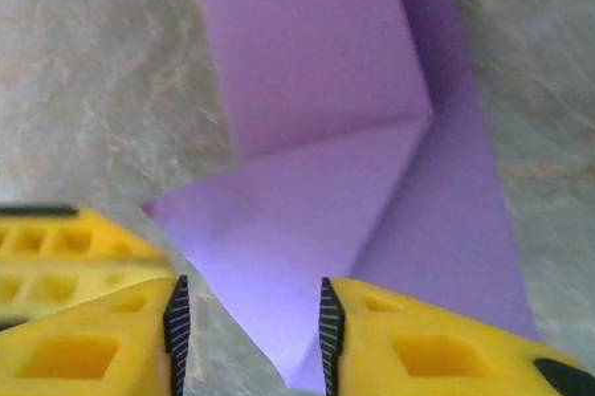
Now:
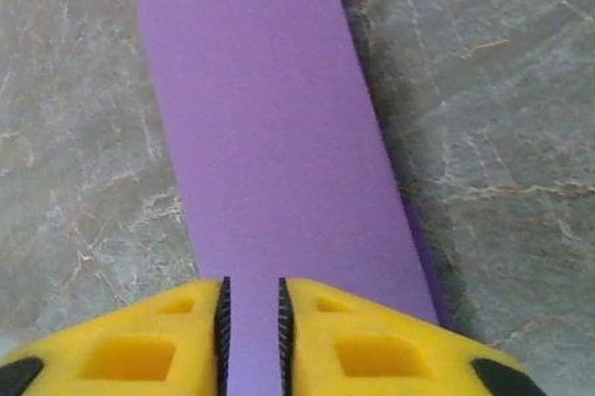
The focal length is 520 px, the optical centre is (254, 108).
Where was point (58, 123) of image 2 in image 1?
[82, 34]
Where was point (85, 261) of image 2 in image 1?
[116, 153]
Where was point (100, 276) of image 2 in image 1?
[127, 161]
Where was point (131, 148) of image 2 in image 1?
[139, 35]
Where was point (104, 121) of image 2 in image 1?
[116, 18]
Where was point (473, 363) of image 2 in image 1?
on the gripper
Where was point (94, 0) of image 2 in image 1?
out of view
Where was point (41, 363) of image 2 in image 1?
on the gripper
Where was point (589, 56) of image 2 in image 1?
out of view
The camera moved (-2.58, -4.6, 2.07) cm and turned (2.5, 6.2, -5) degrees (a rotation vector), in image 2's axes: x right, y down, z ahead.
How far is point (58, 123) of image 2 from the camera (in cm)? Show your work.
In image 1: (82, 34)
Lens distortion: small
Corrected for the turn = (82, 34) rotated by (-2.5, -6.2, 5) degrees = (25, 37)
Parallax in y = 37 - 123 = -86 px
Pixels from centre = 37 - 108 = -71 px
Depth = (focal length × move down - pixels from centre × move ahead) / parallax = (520 × (-4.6) - (-71) × 2.07) / (-86) = (-2392 - (-146.97)) / (-86) = -2245.03 / (-86) = 26.1 cm
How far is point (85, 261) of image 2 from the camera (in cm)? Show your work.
In image 1: (116, 153)
Lens distortion: small
Corrected for the turn = (116, 153) rotated by (-2.5, -6.2, 5) degrees = (48, 163)
Parallax in y = 163 - 261 = -98 px
Pixels from centre = 163 - 108 = 55 px
Depth = (focal length × move down - pixels from centre × move ahead) / parallax = (520 × (-4.6) - 55 × 2.07) / (-98) = (-2392 - 113.85) / (-98) = -2505.85 / (-98) = 25.6 cm
